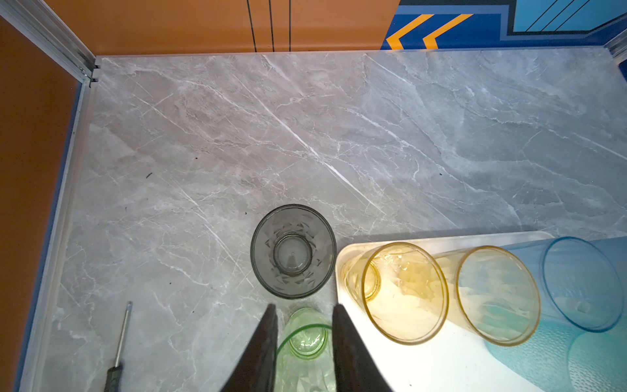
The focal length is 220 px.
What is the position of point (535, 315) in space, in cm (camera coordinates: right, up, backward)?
(21.5, -10.8, -20.6)

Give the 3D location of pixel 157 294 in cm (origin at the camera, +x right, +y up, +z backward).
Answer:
(-21.4, -13.9, -31.8)

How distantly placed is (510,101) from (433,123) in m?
0.184

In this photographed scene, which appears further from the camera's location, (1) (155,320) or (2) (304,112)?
(2) (304,112)

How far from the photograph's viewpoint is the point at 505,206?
389 millimetres

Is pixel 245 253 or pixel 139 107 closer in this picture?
pixel 245 253

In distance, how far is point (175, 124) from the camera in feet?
1.283

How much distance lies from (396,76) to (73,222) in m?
0.616

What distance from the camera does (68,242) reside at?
12.98 inches

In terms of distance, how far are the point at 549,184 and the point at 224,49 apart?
67.7 centimetres

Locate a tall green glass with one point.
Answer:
[306,336]

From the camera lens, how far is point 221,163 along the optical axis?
377mm

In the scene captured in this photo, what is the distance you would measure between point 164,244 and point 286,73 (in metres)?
0.359

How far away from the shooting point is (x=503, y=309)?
22.9 cm

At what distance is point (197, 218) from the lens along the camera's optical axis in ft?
1.149

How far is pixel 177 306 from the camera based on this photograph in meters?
0.315

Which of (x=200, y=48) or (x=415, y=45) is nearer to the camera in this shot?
(x=200, y=48)

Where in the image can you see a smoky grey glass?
[293, 251]

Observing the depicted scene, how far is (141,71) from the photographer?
415 mm
